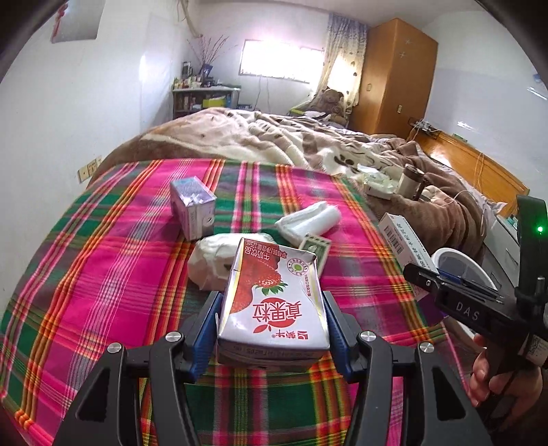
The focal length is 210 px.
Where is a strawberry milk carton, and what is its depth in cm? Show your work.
Location: (274, 295)
Edge pixels: (222, 300), (324, 306)
Size in the image = √((324 − 222)² + (306 − 300)²) = 102 px
True size ≈ 4.9 cm
Distance from the camera = focal length × true size / size in the image = 210 × 4.9 / 102 = 10.1 cm
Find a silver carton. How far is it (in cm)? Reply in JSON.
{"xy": [192, 206], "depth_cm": 21.2}
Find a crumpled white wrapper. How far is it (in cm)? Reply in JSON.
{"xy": [212, 257], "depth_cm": 18.3}
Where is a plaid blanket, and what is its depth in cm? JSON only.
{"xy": [120, 261], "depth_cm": 19.9}
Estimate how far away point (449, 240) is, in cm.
63.6
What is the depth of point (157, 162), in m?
0.396
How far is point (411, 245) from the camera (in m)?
0.187
